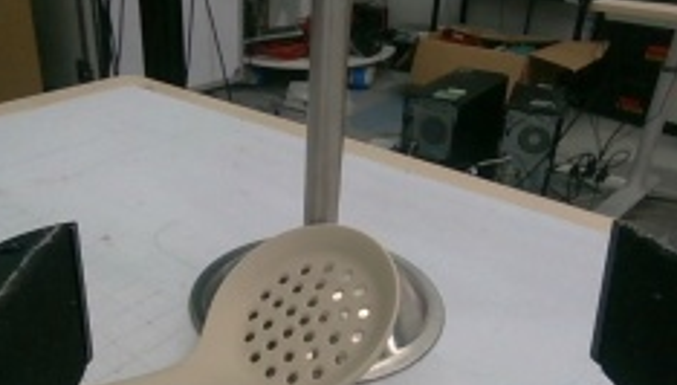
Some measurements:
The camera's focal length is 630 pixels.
camera range to the surface at column 177, row 59: 1.59 metres
farther from lens, the surface at column 600, row 102 or the surface at column 614, row 334: the surface at column 600, row 102
the surface at column 363, row 39 depth: 3.28 metres
